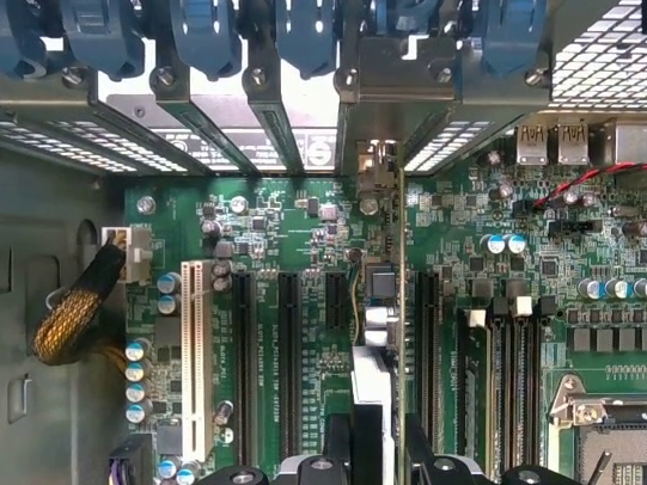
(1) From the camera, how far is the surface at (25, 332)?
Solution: About 6.2 in.
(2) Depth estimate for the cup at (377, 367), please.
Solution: I can't tell, because I don't see any cup.
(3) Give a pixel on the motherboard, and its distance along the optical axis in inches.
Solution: (531, 283), 8.3 in
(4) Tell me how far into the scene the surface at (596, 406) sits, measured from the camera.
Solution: About 8.2 in.
